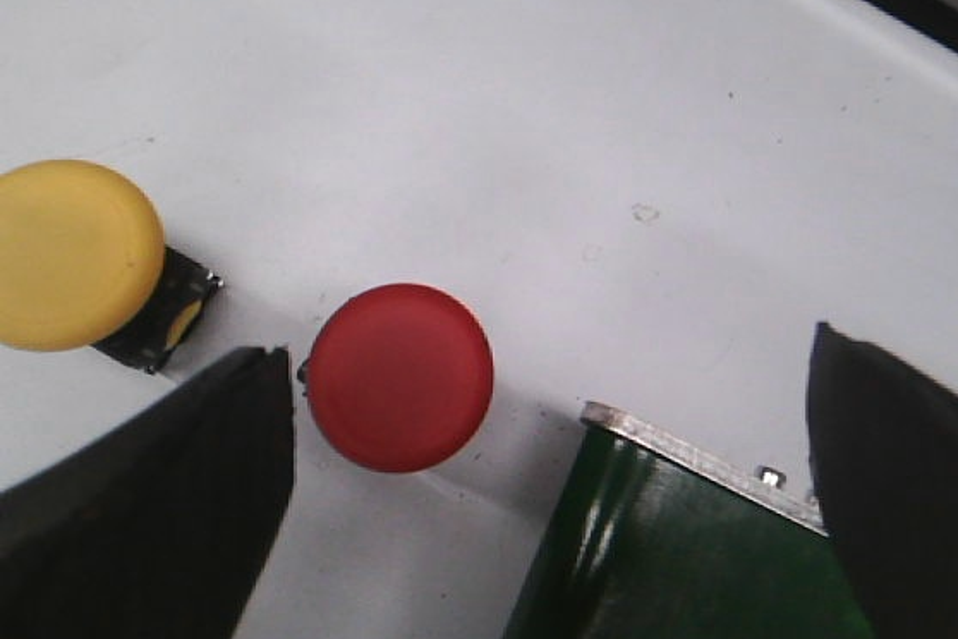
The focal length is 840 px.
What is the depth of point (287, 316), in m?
0.24
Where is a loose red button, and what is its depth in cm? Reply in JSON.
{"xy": [400, 377], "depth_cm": 17.5}
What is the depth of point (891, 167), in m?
0.30
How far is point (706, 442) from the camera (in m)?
0.26
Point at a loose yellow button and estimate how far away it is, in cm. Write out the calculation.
Pixel: (67, 253)
Opposite edges: (89, 346), (121, 174)
Size in the image = √((121 − 89)² + (346 − 174)²) = 175 px
Actual size ≈ 3.5 cm
Distance from the camera = focal length × actual size ÷ size in the image = 840 × 3.5 ÷ 175 = 16.8 cm
